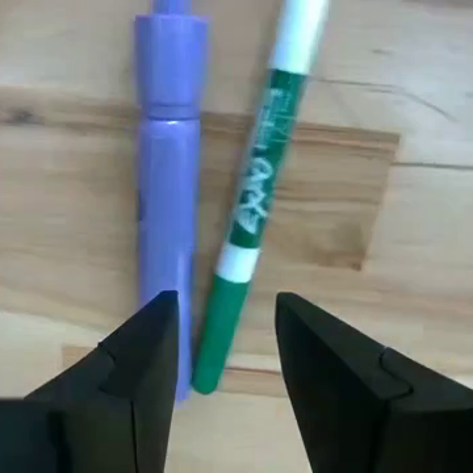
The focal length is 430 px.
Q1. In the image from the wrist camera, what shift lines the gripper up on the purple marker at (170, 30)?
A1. Left by 1.6 centimetres, up by 6.7 centimetres

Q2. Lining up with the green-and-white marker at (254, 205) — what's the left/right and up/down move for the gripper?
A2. Right by 0.6 centimetres, up by 2.4 centimetres

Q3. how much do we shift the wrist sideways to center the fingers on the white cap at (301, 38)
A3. Right by 1.5 centimetres

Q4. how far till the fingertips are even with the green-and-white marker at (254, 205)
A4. 1.7 centimetres

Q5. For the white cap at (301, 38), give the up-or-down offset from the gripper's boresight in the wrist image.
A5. Up by 6.6 centimetres

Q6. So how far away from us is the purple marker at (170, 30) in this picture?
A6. 9.4 centimetres

